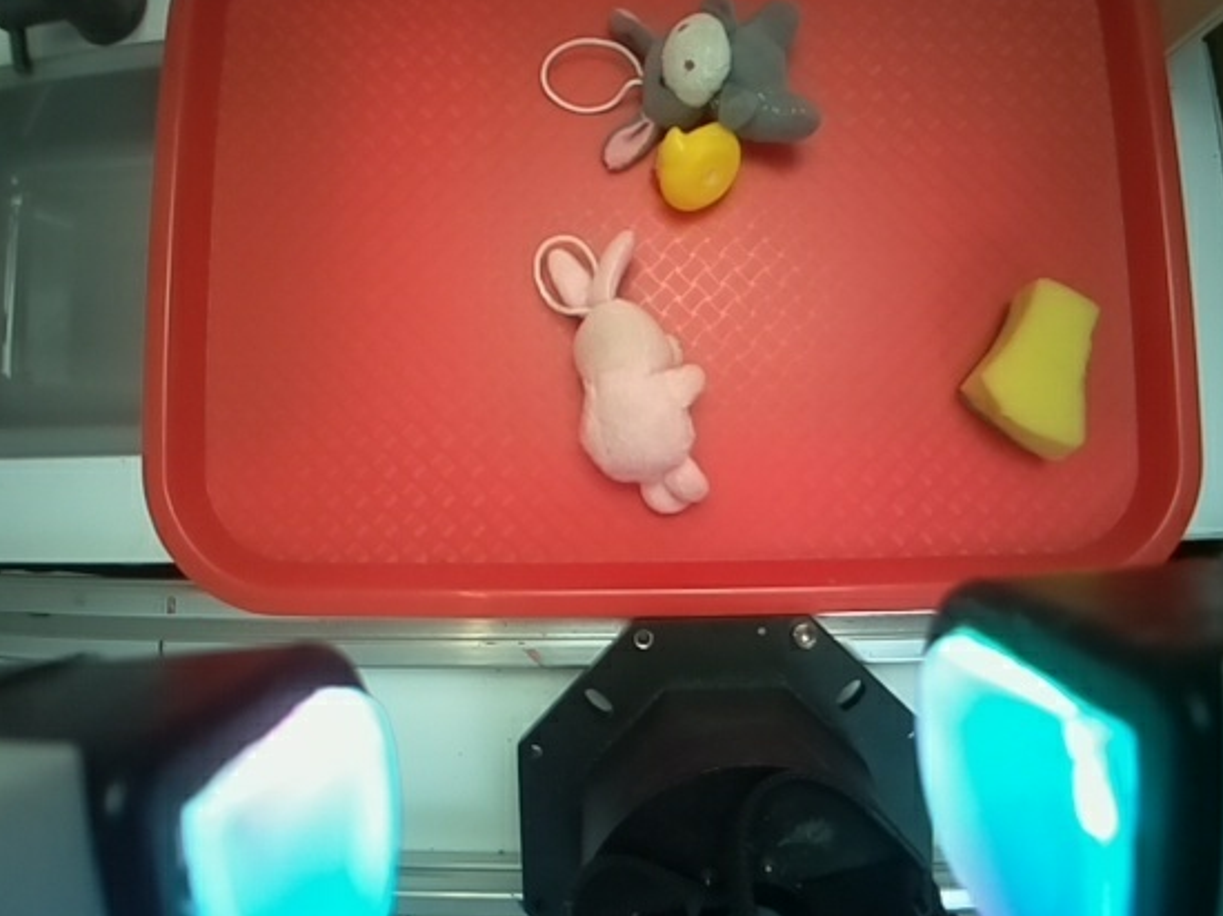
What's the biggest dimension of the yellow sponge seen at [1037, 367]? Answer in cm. approx. 6.1 centimeters
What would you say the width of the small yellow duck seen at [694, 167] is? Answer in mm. approx. 33 millimeters
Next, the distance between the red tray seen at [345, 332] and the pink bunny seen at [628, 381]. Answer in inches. approx. 4.6 inches
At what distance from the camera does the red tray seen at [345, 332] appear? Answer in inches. approx. 11.1 inches
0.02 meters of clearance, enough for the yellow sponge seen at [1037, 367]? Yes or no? no
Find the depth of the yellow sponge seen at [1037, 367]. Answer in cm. approx. 26.7 centimeters
